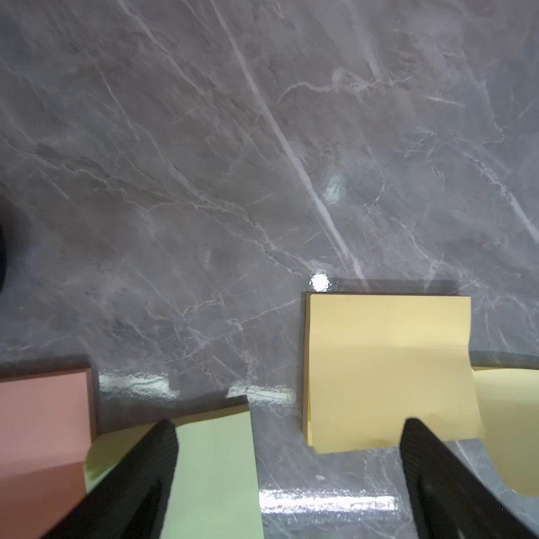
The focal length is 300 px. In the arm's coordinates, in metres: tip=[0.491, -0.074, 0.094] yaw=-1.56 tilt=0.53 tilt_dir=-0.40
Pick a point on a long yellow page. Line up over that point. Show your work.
Long yellow page: at (388, 365)
Where the gripper would land: (260, 364)
Offset right in the image ≈ 0.072 m
Offset up in the image ≈ -0.003 m
Image right, in the arm's axes = (cos(yaw), sin(yaw)) = (cos(-1.56), sin(-1.56)) = (0.011, -1.000)
Image up, in the arm's axes = (-sin(yaw), cos(yaw)) = (1.000, 0.011)
Move = offset right · image right + offset up · image up = 0.072 · (0.011, -1.000) + (-0.003) · (1.000, 0.011) = (-0.002, -0.072) m
New position = tip + move = (0.491, -0.074) + (-0.002, -0.072) = (0.489, -0.146) m
Length of the move = √((-0.002)² + (-0.072)²) = 0.072 m
Lined up already (within 0.02 m)? 0.072 ≥ 0.02, so no
